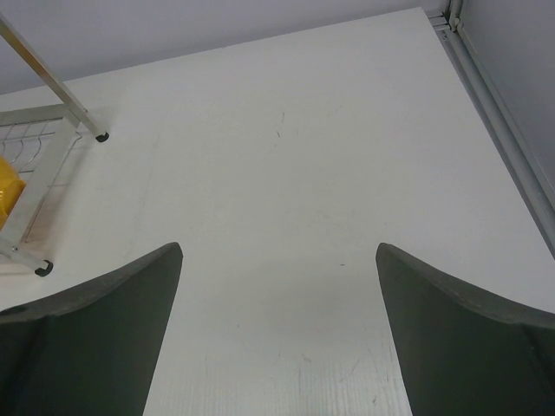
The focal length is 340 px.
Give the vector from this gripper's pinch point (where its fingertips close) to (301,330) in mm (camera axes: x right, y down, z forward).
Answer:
(26, 110, 216)

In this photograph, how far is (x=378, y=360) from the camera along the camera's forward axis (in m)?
0.335

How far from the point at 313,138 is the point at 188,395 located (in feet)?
1.250

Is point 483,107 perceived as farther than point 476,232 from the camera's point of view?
Yes

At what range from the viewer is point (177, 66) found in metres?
0.718

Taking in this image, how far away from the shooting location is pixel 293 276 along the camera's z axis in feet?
1.310

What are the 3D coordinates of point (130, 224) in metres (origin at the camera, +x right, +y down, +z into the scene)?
(-0.218, 0.018, 0.497)

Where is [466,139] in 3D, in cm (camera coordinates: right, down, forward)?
(26.0, -10.1, 46.2)

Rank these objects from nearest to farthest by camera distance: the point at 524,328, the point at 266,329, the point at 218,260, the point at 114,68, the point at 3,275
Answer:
the point at 524,328 < the point at 266,329 < the point at 218,260 < the point at 3,275 < the point at 114,68

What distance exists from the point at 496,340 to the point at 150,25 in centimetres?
81.1

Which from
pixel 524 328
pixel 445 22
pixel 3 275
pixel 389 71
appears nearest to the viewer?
pixel 524 328

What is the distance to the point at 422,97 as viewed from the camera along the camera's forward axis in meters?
0.525

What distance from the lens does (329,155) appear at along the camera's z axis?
1.620 ft

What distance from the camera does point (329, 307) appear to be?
372 mm

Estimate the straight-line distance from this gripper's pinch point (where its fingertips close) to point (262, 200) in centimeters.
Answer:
32.4

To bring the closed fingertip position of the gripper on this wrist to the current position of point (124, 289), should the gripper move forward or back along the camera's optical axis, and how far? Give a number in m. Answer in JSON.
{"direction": "back", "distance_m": 0.053}

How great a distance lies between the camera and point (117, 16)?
0.677m

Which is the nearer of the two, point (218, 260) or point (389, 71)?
point (218, 260)

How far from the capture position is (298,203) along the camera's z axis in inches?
17.97

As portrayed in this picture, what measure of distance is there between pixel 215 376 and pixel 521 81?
56.6 cm

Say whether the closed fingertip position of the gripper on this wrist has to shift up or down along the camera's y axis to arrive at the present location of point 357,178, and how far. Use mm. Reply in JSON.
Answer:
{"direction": "up", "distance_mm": 63}

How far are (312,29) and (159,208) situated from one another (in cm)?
48.6

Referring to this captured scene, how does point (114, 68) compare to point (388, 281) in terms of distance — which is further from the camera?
point (114, 68)

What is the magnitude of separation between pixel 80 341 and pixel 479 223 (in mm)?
423

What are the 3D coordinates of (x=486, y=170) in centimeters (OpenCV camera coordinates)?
(26.6, -5.4, 43.0)

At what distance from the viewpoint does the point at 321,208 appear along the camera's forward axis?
44.5 centimetres

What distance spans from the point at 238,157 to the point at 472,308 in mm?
479
